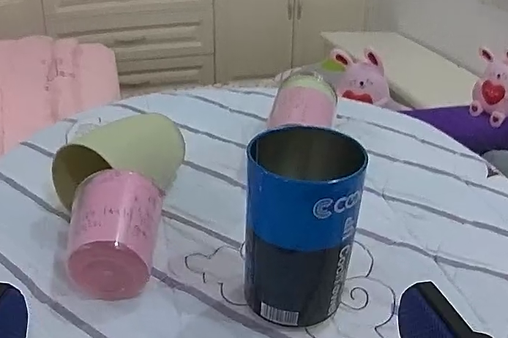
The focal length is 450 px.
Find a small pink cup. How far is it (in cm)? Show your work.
Location: (116, 205)
Opposite edges: (102, 298), (123, 170)
Size in pixels = sqrt((123 - 102)**2 + (298 - 170)**2) = 130 px
Actual size ~ 8.8 cm
Distance = focal length * actual size / size in pixels = 450 * 8.8 / 130 = 30.5 cm
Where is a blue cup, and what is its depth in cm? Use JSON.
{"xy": [286, 290], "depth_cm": 24.7}
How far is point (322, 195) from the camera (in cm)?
21.4
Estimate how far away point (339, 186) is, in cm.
21.3
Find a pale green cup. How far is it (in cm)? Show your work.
Location: (148, 145)
Opposite edges: (52, 171), (184, 147)
Size in pixels = sqrt((184 - 52)**2 + (171 - 147)**2) = 134 px
Actual size ~ 11.6 cm
Distance = focal length * actual size / size in pixels = 450 * 11.6 / 134 = 39.0 cm
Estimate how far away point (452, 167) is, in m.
0.42
